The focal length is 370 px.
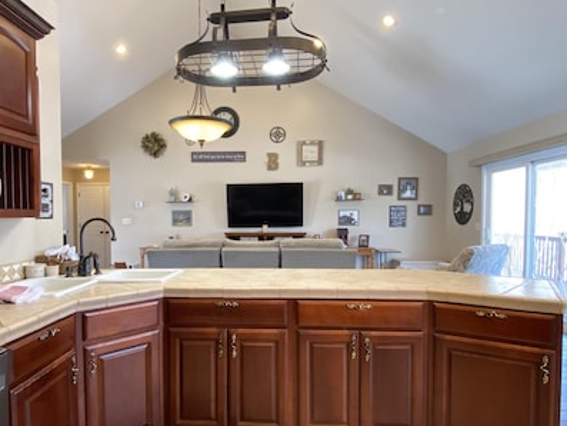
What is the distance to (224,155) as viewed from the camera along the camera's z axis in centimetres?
673

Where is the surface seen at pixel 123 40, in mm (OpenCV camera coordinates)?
(-2250, -2384, 5148)

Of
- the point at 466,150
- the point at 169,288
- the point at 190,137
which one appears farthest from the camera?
the point at 466,150

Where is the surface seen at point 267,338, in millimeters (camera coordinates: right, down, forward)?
(-90, 646, 1904)

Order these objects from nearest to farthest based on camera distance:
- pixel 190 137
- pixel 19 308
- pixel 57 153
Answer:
pixel 19 308 < pixel 57 153 < pixel 190 137

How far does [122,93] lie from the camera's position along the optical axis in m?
6.45

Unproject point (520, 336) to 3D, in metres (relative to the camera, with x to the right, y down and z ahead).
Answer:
(1.06, 0.56, 1.75)

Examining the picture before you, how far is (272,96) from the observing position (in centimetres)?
674

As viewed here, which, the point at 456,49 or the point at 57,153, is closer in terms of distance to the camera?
the point at 57,153

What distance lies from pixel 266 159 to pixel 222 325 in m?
5.09

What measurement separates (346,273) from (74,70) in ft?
16.0

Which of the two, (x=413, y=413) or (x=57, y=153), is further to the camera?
(x=57, y=153)

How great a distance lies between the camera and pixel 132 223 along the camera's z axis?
6635mm

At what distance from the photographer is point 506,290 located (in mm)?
1912

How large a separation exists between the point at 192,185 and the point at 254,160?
1.22 metres

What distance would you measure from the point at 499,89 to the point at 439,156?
8.11 feet

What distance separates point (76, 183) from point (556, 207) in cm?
817

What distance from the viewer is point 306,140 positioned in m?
6.77

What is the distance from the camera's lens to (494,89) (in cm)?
444

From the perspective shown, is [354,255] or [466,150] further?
[466,150]

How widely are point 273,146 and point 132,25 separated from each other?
2.89 m

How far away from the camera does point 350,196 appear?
669 cm

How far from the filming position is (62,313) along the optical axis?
4.98ft
